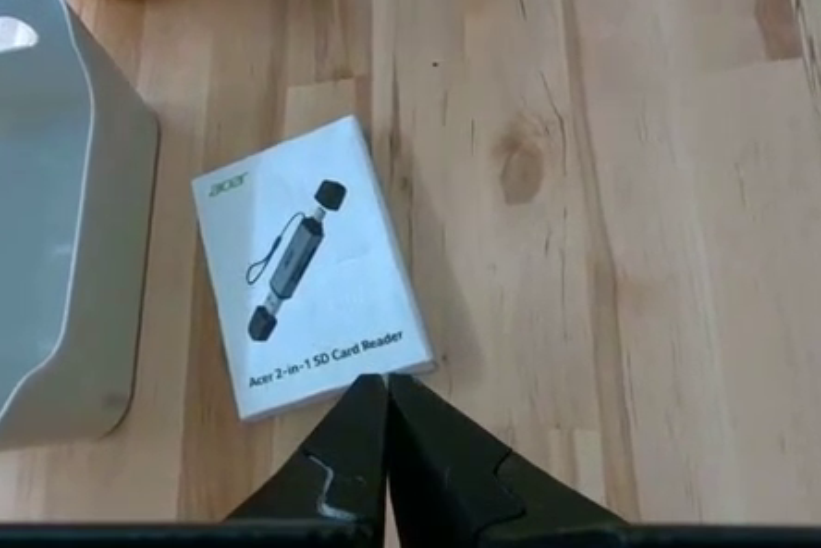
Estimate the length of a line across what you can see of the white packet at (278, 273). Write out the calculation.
Real size ≈ 8.3 cm
Endpoints: (215, 292), (395, 240)
Size in the image = sqrt((395 - 215)^2 + (292 - 240)^2) = 187 px
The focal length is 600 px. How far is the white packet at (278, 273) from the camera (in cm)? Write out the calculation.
Distance = focal length * real size / size in the image = 600 * 8.3 / 187 = 26.6 cm
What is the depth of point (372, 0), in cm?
30.5
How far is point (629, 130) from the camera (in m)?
0.253
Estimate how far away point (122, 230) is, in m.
0.278
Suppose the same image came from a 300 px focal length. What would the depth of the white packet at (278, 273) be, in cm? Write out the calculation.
Distance = focal length * real size / size in the image = 300 * 8.3 / 187 = 13.3 cm
